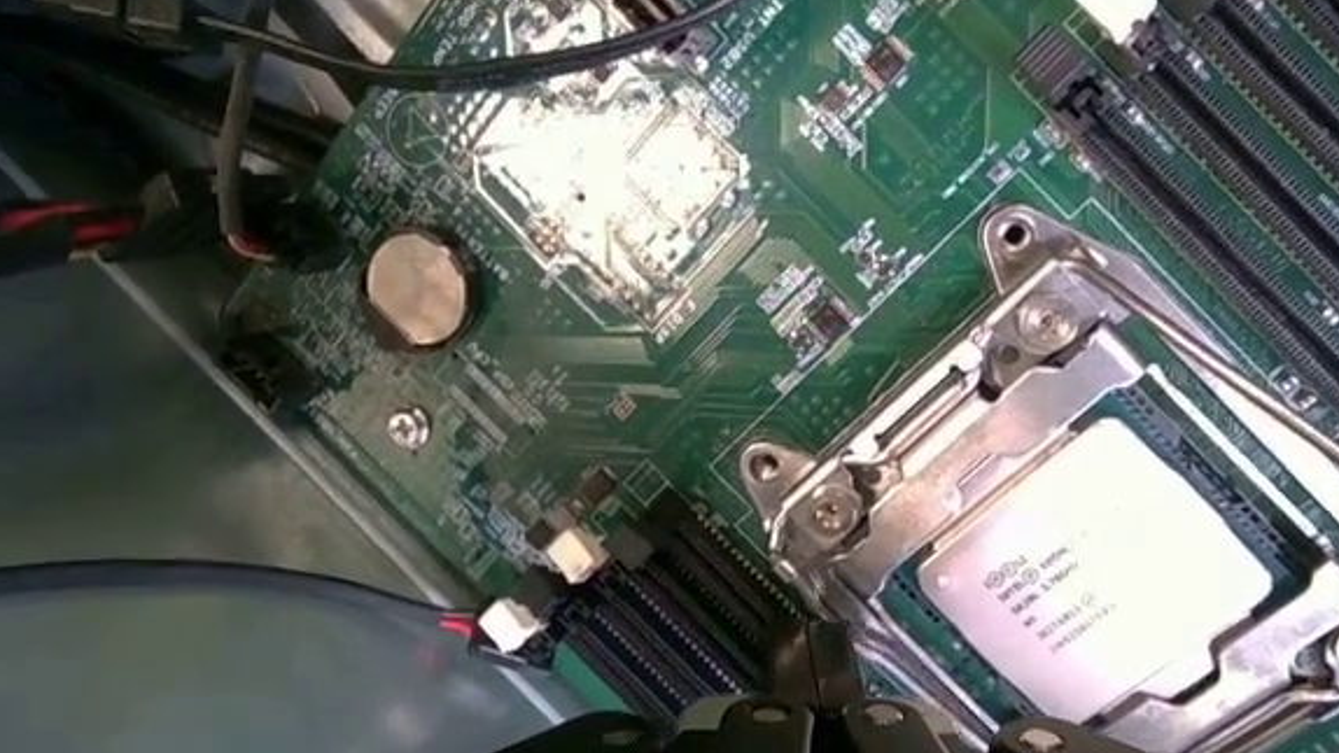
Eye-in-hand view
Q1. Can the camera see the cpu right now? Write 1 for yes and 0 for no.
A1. 1

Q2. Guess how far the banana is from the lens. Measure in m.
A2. I can't tell, because I don't see any banana.

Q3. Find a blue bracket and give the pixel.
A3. No blue bracket in view, so I can't say.

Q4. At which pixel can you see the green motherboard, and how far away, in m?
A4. [759, 143], 0.148 meters

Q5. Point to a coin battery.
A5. [416, 287]

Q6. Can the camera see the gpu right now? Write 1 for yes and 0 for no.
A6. 0

